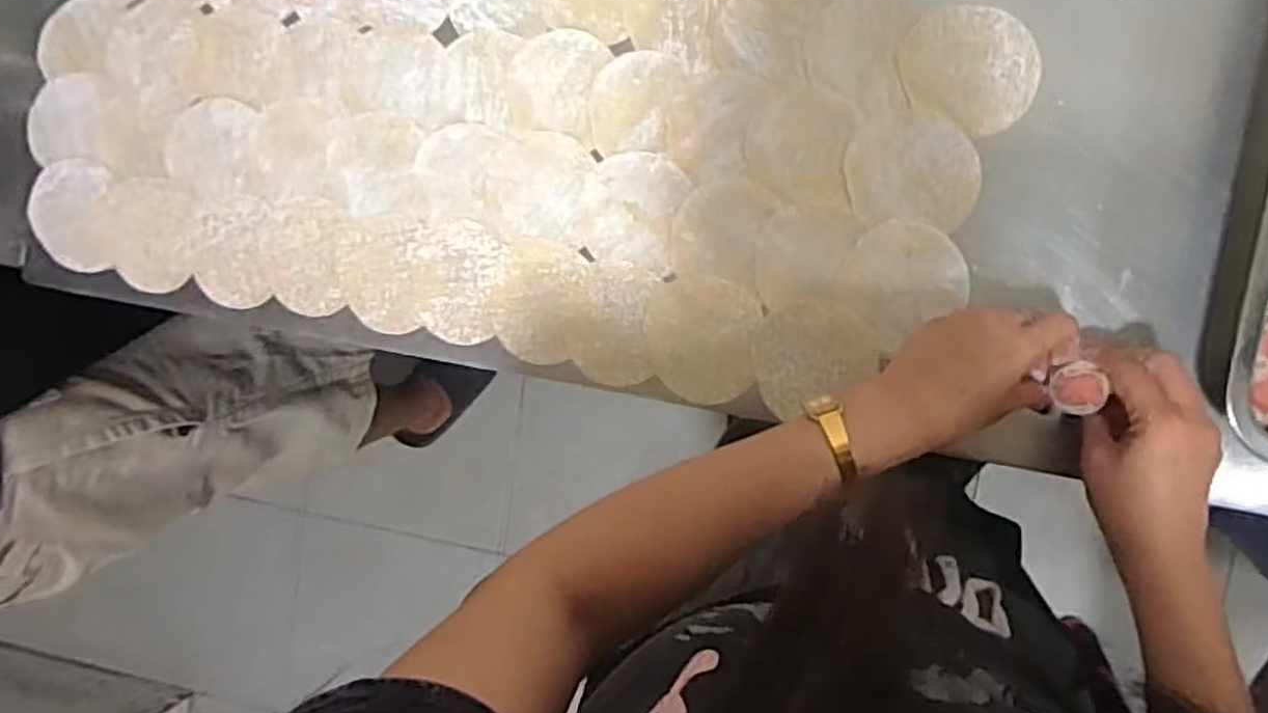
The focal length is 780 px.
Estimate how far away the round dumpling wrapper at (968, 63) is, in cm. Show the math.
Edge pixels: (896, 67), (1041, 67)
True size ≈ 9.3 cm
Apparent size = 1041 - 896 = 145 px
Distance from the camera = focal length × true size / apparent size = 780 × 9.3 / 145 = 50.0 cm
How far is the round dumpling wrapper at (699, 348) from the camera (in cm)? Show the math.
Edge pixels: (707, 275), (707, 406)
True size ≈ 8.9 cm
Apparent size = 406 - 275 = 131 px
Distance from the camera = focal length × true size / apparent size = 780 × 8.9 / 131 = 53.0 cm
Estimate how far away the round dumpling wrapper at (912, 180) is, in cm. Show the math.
Edge pixels: (844, 173), (982, 173)
True size ≈ 9.1 cm
Apparent size = 982 - 844 = 138 px
Distance from the camera = focal length × true size / apparent size = 780 × 9.1 / 138 = 51.4 cm
